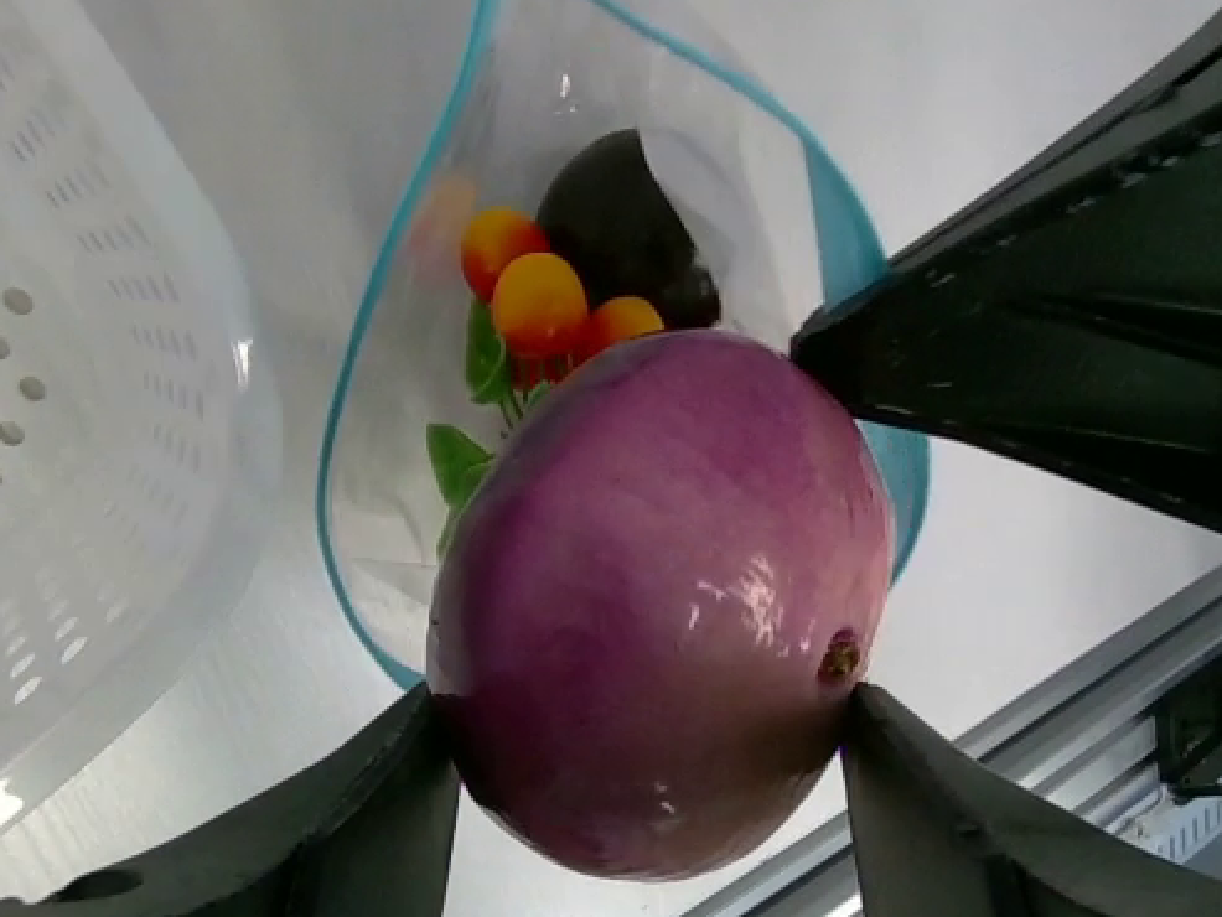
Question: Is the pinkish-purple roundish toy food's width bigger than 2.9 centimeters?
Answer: yes

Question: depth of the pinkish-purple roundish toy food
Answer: roughly 11.2 centimeters

